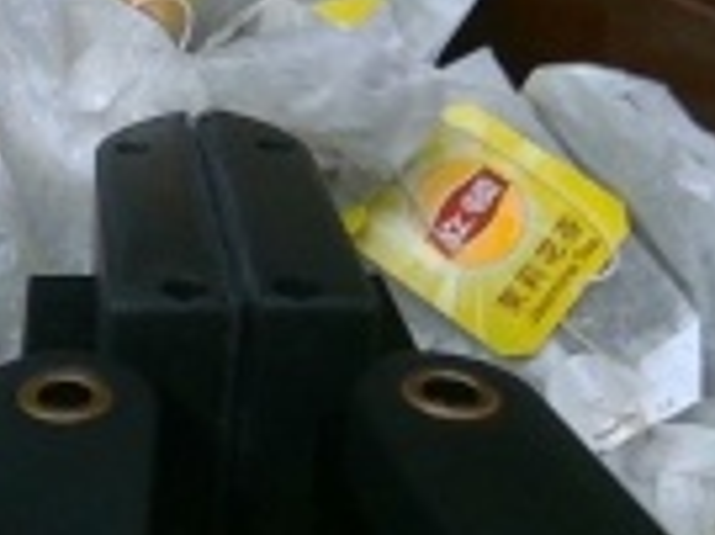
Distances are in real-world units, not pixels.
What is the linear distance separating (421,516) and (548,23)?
4.89 inches

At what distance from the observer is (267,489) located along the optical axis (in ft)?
0.28

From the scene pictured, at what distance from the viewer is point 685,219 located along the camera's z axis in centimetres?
16.9

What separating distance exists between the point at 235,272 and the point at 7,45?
2.82 inches

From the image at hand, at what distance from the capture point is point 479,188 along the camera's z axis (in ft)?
0.56

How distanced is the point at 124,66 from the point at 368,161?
40mm

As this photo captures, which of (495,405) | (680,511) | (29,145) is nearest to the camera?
(495,405)

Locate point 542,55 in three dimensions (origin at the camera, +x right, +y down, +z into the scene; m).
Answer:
(0.027, -0.032, 0.182)

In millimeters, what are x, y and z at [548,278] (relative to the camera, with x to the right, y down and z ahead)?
(25, 1, 169)

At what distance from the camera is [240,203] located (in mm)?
94

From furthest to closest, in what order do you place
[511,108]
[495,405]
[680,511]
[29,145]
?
1. [511,108]
2. [680,511]
3. [29,145]
4. [495,405]

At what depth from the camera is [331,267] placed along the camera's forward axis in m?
0.09

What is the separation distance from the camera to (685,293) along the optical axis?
169mm

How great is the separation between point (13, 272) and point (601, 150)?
0.273 ft

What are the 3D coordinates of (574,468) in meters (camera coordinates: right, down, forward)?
(0.012, 0.011, 0.073)

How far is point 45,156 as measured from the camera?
131 mm

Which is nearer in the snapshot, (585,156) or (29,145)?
(29,145)

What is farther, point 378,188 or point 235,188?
point 378,188

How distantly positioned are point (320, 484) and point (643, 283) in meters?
0.10

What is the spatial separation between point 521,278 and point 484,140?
0.068 ft

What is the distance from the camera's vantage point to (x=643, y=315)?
168mm

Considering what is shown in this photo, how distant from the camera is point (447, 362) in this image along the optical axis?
0.08 meters

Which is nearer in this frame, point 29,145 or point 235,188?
point 235,188
